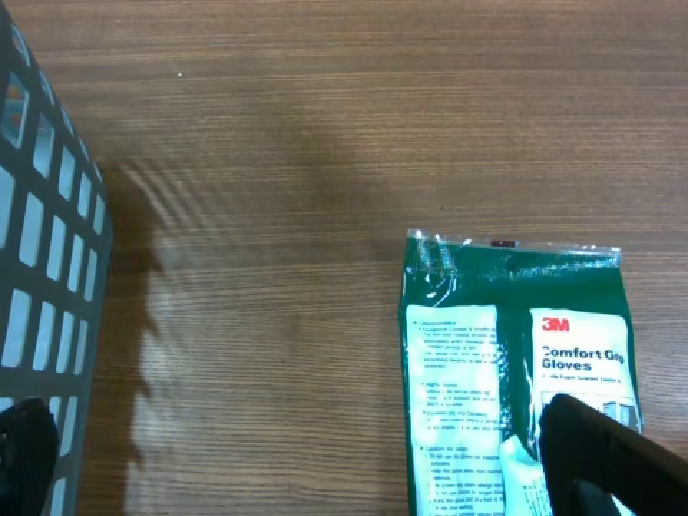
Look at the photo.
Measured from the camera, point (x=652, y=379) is 291 millimeters away.
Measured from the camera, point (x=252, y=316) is 280 millimeters away.
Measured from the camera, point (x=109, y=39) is 331 millimeters away.
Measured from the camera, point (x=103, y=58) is 325 millimeters away.
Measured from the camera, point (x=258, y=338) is 277 millimeters away.
